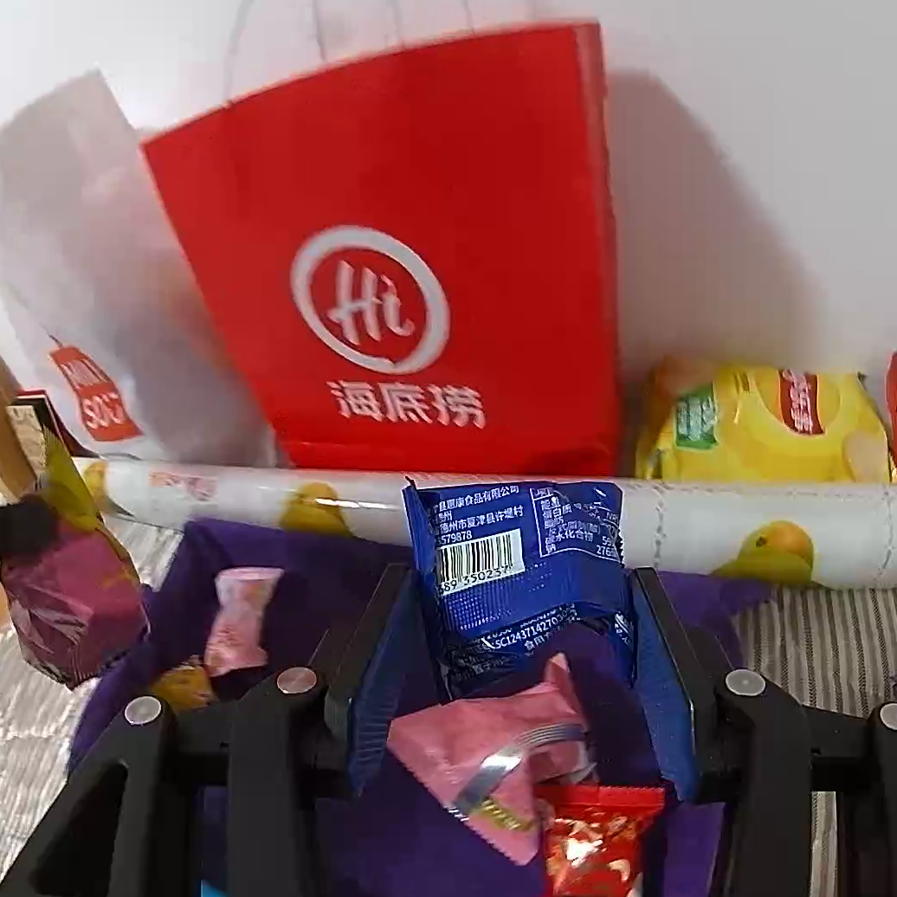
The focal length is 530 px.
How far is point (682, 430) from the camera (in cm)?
30.6
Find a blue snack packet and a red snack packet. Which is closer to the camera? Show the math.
Blue snack packet: pixel (513, 564), depth ≈ 11.1 cm
Red snack packet: pixel (595, 825), depth ≈ 17.1 cm
Depths: 11.1 < 17.1
Closer to the camera: blue snack packet
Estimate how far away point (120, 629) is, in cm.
14.1
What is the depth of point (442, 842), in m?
0.19
